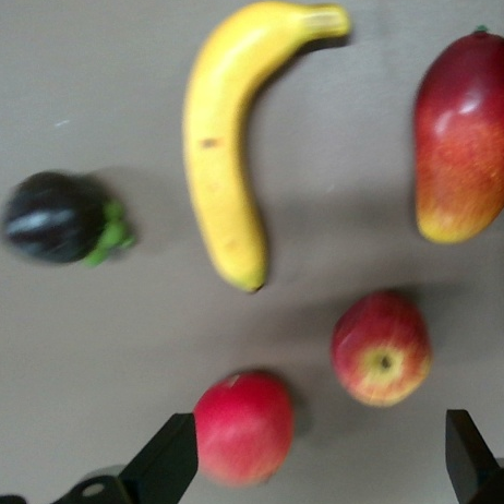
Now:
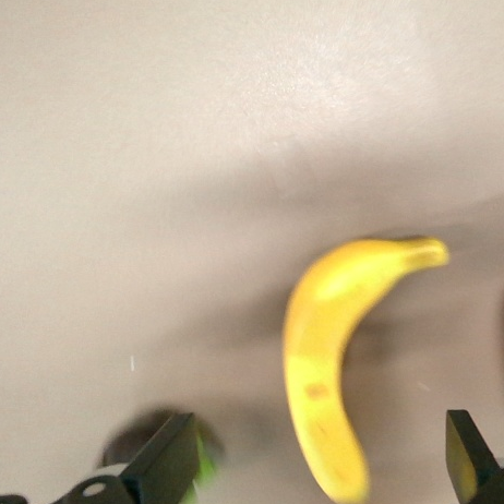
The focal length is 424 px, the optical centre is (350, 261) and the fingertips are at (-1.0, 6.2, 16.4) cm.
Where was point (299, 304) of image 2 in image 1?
[201, 60]
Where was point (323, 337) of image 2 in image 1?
[219, 86]
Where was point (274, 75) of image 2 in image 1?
out of view
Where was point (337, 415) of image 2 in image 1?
[231, 177]
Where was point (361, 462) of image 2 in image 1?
[256, 234]
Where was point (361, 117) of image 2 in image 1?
out of view
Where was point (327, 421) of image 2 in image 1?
[220, 180]
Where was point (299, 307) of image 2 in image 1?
[201, 62]
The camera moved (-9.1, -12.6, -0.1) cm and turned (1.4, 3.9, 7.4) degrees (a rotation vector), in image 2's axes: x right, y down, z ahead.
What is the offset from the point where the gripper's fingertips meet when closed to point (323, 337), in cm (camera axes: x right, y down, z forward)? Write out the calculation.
Match in image 1: (219, 86)
Lens distortion: small
Corrected for the turn = (219, 86) rotated by (-1.4, -3.9, -7.4) degrees = (167, 114)
Parallax in y = 114 - 337 = -223 px
Pixels from centre = 114 - 261 = -147 px
Depth = (focal length * move down - pixels from centre * move ahead) / parallax = (424 * (-12.6) - (-147) * (-0.1)) / (-223) = (-5342.4 - 14.7) / (-223) = -5357.1 / (-223) = 24.0 cm
Right of the camera = (x - centre x) * depth / focal length = (323 - 350) * 24.0 / 424 = -1.5 cm
Down from the camera = (y - centre y) * depth / focal length = (337 - 261) * 24.0 / 424 = 4.3 cm
Offset = (right, down, depth) - fingertips = (-1.5, 4.3, 24.0) - (-1.0, 6.2, 16.4) = (-0.5, -1.9, 7.6) cm
Between the fingers? no
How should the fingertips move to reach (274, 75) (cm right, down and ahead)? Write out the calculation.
Match in image 1: out of view, so can't triangulate
Estimated depth: about 22.5 cm
Right of the camera = (x - centre x) * depth / focal length = (274 - 350) * 22.5 / 424 = -4.0 cm
Down from the camera = (y - centre y) * depth / focal length = (75 - 261) * 22.5 / 424 = -9.9 cm
Offset = (right, down, depth) - fingertips = (-4.0, -9.9, 22.5) - (-1.0, 6.2, 16.4) = (-3.0, -16.1, 6.1) cm
Between the fingers? no
